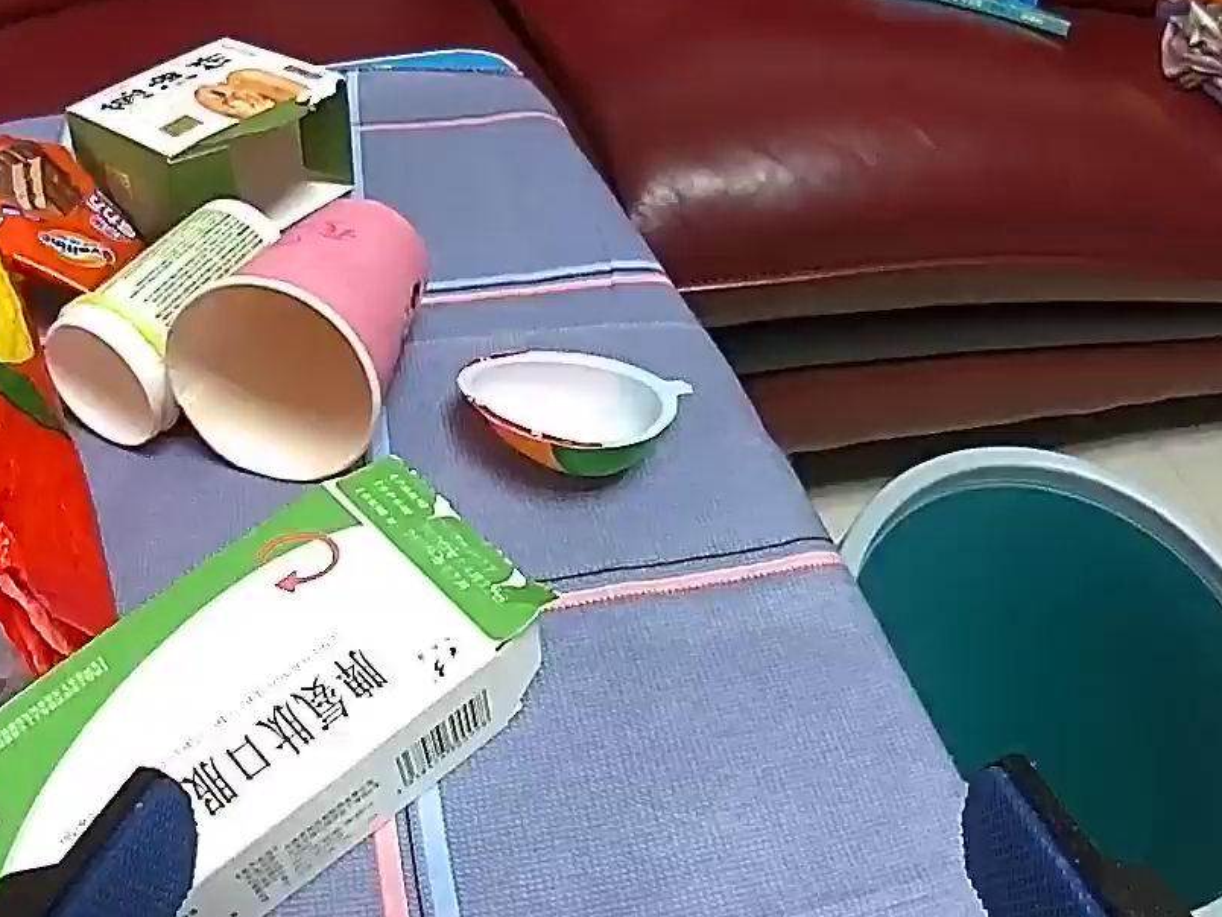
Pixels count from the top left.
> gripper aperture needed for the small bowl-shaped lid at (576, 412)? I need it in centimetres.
6.8
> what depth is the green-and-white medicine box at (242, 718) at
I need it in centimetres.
20.2
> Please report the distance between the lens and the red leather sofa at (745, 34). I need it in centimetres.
74.9
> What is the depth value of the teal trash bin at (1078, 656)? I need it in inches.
17.0
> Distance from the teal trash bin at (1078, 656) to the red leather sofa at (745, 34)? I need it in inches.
23.7
